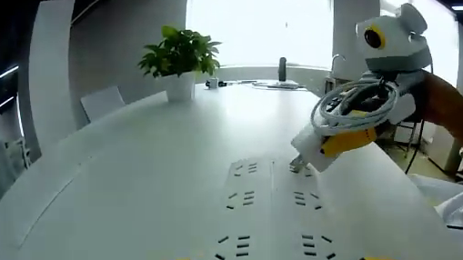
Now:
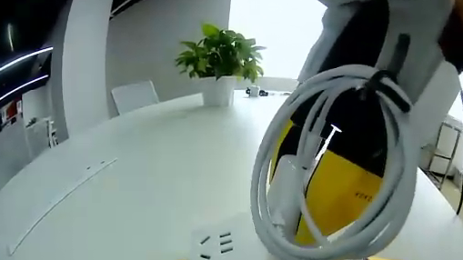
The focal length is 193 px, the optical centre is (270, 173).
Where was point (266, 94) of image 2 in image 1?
[224, 84]
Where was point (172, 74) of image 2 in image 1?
[136, 76]
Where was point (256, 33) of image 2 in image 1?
[212, 27]
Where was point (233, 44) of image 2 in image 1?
[191, 42]
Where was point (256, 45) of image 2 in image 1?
[211, 41]
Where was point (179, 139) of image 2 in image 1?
[152, 130]
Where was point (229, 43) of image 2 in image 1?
[187, 41]
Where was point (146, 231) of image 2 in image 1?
[139, 189]
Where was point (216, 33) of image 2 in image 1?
[174, 33]
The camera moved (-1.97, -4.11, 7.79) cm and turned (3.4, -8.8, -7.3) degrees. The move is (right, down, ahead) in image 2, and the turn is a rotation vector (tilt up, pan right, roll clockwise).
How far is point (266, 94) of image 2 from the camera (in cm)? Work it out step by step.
In image 1: (224, 84)
Lens distortion: too large to triangulate
Estimated depth ≈ 112.8 cm
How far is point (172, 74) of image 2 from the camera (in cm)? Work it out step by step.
In image 1: (136, 76)
Lens distortion: too large to triangulate
Estimated depth ≈ 200.8 cm
